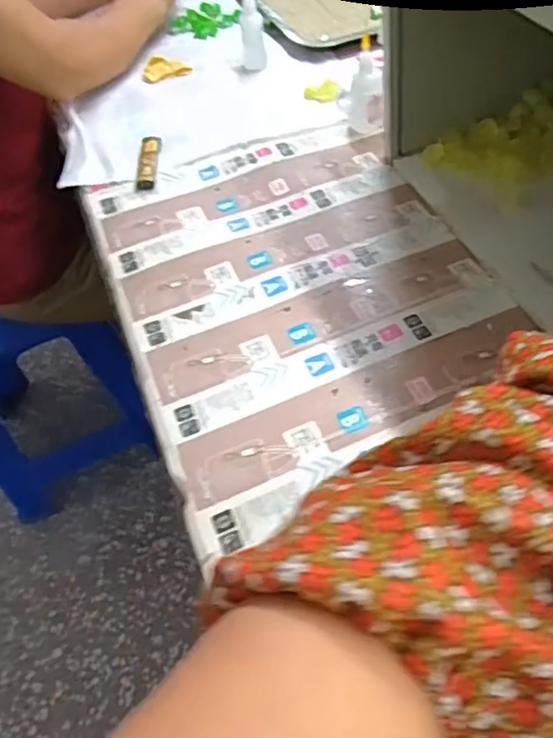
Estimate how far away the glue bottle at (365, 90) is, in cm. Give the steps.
Edge pixels: (365, 35), (365, 134)
Actual span ≈ 10.0 cm
Apparent span = 134 − 35 = 99 px
Focal length ≈ 620 px
Depth = focal length × actual span / apparent span = 620 × 10.0 / 99 = 62.6 cm
